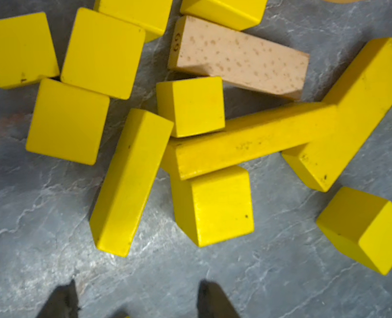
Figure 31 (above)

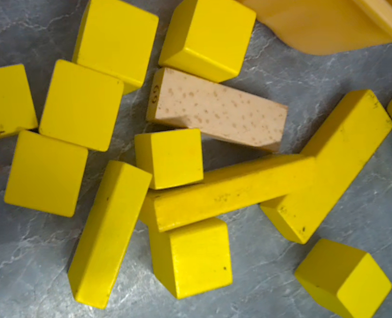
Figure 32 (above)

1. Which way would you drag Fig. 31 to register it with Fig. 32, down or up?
down
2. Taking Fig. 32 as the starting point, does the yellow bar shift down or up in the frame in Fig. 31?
up
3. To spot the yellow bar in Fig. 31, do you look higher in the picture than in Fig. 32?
yes
